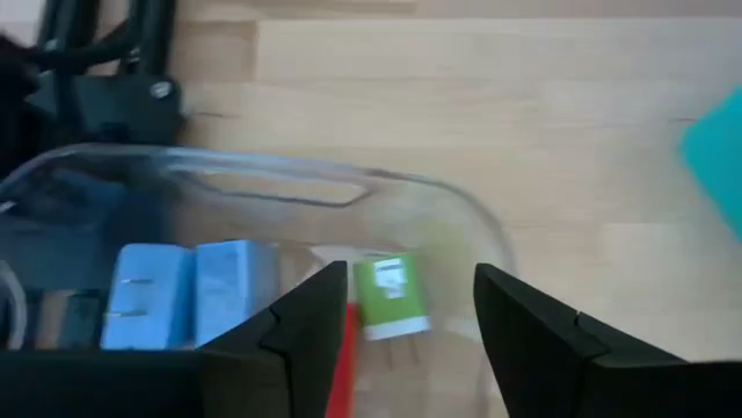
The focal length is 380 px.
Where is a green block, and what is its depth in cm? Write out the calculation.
Position in the image: (388, 295)
Opposite edges: (383, 257), (398, 336)
Span in the image = sqrt((398 - 383)^2 + (336 - 257)^2) = 80 px
True span: about 3.8 cm
Depth = focal length * true span / span in the image = 380 * 3.8 / 80 = 18.1 cm
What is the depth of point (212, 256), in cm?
17.0
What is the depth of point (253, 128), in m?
0.238
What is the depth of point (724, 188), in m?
0.211
